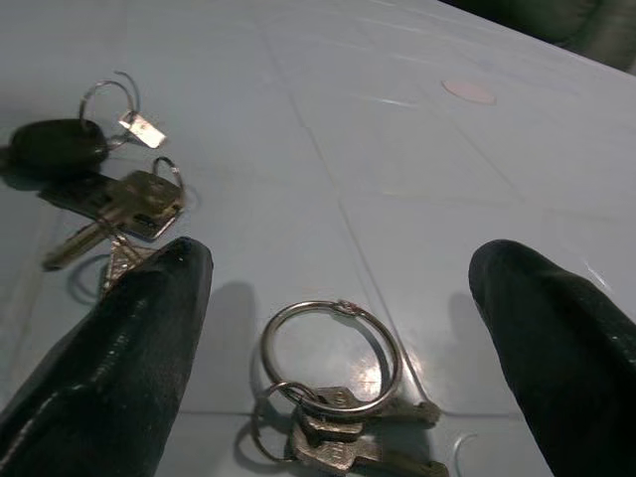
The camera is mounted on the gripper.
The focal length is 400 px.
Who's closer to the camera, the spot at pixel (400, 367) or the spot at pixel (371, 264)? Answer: the spot at pixel (400, 367)
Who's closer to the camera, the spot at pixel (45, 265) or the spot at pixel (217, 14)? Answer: the spot at pixel (45, 265)
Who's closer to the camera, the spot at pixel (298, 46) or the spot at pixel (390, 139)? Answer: the spot at pixel (390, 139)
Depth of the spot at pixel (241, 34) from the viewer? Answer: 32.3 cm
